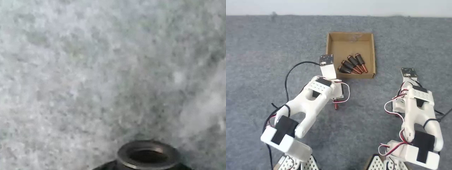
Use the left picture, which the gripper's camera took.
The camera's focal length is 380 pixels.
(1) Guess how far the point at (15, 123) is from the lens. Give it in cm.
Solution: 12.1 cm
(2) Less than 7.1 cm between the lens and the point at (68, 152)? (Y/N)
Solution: N
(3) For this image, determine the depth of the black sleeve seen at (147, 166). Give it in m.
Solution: 0.103 m
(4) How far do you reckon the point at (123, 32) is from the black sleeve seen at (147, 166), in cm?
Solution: 3.8 cm
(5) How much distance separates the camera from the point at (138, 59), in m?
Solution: 0.108 m
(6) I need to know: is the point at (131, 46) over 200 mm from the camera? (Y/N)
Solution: N
